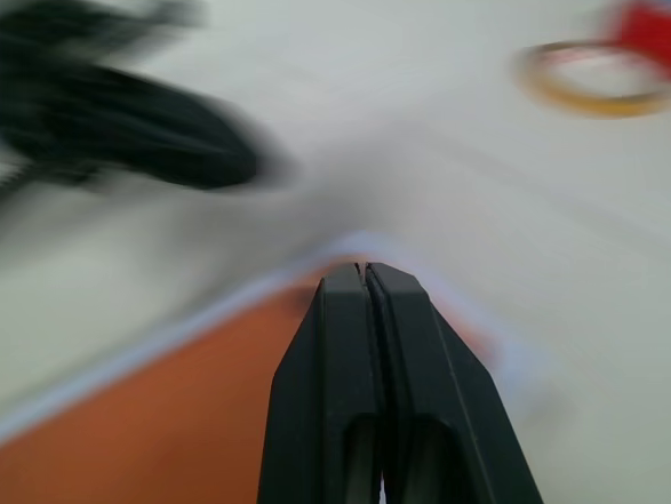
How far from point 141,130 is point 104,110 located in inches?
0.55

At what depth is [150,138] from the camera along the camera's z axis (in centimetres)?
14.1

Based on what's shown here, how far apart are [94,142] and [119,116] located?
0.012 metres

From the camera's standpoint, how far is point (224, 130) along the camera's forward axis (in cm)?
14.8

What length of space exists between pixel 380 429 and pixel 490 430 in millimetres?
14

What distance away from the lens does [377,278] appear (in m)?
0.083

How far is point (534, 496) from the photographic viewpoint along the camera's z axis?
5.5 centimetres

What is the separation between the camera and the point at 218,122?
0.149 meters

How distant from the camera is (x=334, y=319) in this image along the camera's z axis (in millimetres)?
71

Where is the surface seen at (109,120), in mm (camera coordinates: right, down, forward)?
(-72, -42, 141)

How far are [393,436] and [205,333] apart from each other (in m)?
0.135

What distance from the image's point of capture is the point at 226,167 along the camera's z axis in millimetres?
146

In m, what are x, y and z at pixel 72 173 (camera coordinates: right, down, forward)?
(-0.099, -0.030, 0.165)

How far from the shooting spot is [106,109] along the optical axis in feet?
0.463

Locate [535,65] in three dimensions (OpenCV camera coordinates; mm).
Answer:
(174, -162, 392)

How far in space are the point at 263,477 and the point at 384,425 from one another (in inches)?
0.70

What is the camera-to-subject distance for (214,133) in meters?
0.146

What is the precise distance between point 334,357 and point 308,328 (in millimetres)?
11
